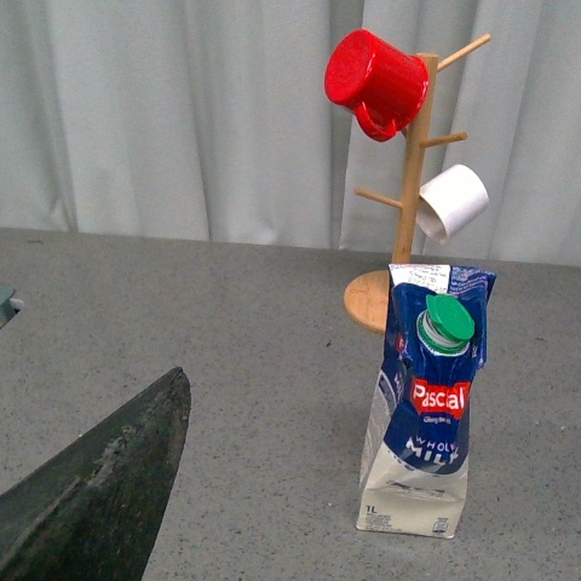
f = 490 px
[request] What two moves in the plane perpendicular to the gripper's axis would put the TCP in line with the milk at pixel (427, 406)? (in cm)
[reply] right by 3.6, then down by 11.7
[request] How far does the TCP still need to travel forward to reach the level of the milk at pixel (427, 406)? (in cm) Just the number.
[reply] 12.2
